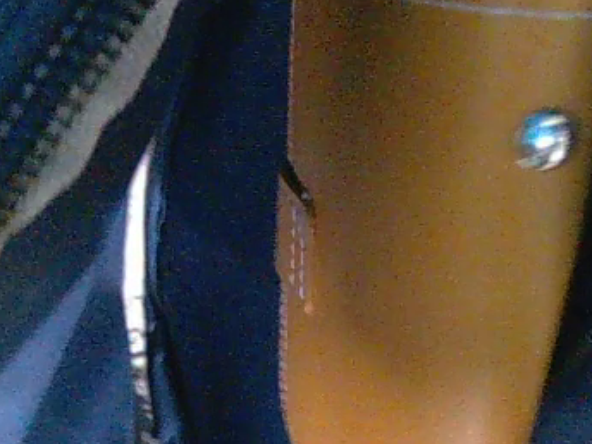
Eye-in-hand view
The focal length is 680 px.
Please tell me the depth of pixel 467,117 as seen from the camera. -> Pixel 467,117 sits about 7.0 cm away.
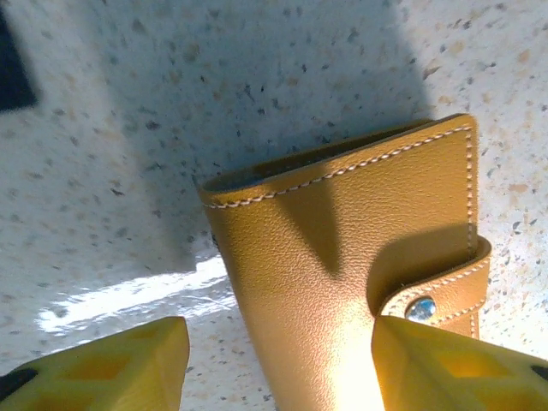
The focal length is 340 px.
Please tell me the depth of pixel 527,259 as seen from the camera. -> Pixel 527,259 sits about 13.1 cm away.
